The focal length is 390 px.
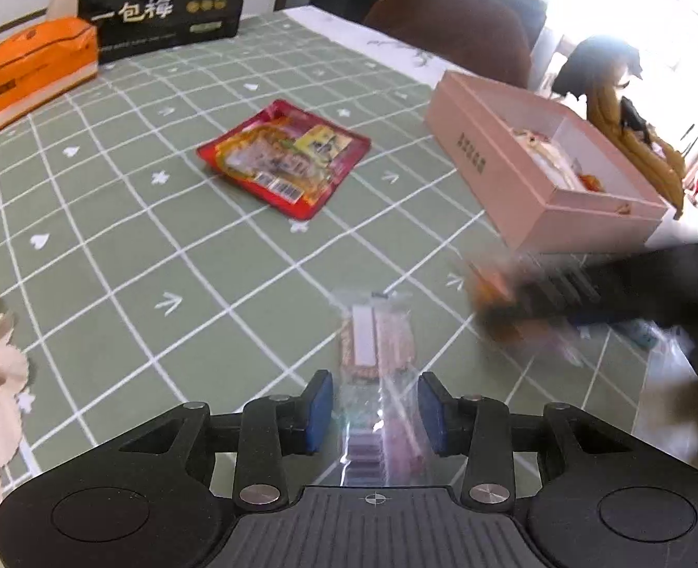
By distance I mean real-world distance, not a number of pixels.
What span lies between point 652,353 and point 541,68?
87.46 inches

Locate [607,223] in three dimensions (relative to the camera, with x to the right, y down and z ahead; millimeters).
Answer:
(225, -54, 283)

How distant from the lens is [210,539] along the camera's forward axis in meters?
0.048

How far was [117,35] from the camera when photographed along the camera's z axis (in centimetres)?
35.9

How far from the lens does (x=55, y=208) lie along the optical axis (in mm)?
219

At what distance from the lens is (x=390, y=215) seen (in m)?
0.282

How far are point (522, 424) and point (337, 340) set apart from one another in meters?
0.129

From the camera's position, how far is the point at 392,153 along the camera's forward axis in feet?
1.109

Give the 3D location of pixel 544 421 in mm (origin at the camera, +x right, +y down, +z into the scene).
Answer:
(48, 35, 84)

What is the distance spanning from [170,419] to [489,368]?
7.19 inches

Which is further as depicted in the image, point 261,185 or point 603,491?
point 261,185

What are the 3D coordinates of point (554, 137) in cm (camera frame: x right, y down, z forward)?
(26.8, -19.5, 43.6)

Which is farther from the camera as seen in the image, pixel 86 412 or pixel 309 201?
pixel 309 201

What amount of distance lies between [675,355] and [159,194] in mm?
453

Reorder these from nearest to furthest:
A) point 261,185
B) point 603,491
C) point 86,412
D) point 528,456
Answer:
point 603,491
point 86,412
point 528,456
point 261,185

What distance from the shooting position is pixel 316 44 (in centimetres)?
50.0

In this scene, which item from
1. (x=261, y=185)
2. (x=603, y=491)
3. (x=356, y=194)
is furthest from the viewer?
(x=356, y=194)

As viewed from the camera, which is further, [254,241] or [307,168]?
[307,168]

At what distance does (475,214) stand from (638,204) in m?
0.159

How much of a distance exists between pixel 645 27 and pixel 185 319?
16.896ft

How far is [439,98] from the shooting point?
366 mm

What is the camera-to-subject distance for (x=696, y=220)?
255.2 centimetres

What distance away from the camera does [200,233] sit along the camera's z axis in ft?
0.762
